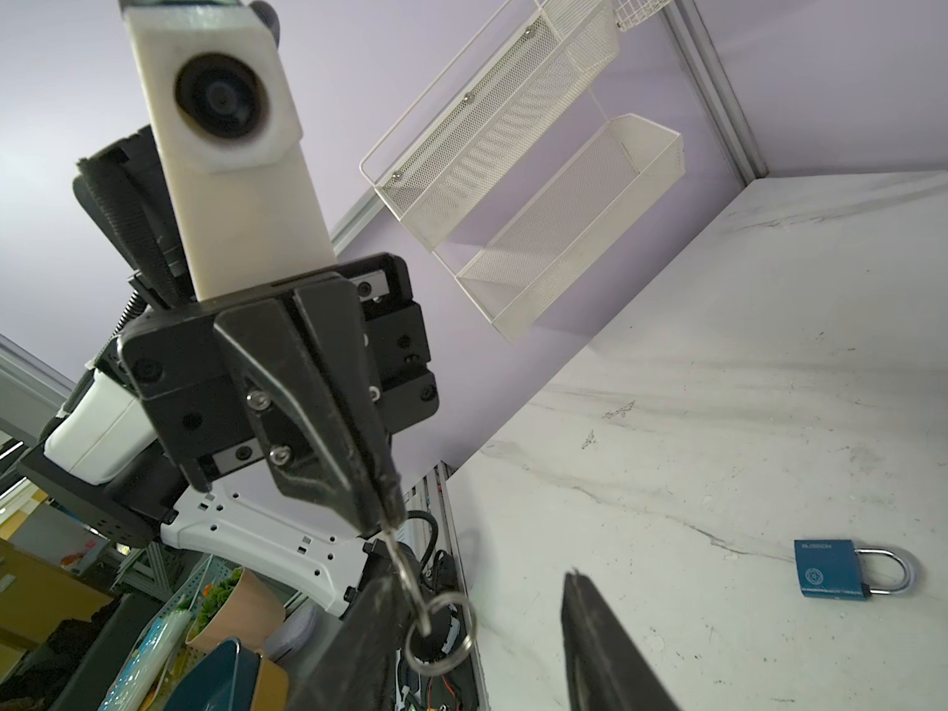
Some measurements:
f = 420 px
Determine the left-right offset of the blue padlock from the fingertips. [m] A rough figure will do. Positive means right. 0.25
